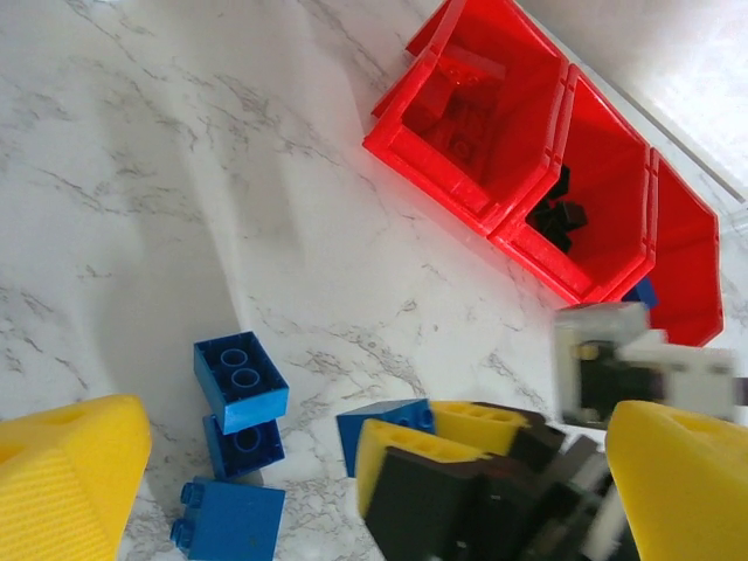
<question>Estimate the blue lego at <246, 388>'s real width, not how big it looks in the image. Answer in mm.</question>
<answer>about 35 millimetres</answer>
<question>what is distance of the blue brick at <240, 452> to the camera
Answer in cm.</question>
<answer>about 22.4 centimetres</answer>
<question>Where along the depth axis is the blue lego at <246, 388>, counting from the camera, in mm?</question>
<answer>about 217 millimetres</answer>
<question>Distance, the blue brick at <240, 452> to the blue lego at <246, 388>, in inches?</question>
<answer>about 1.4 inches</answer>
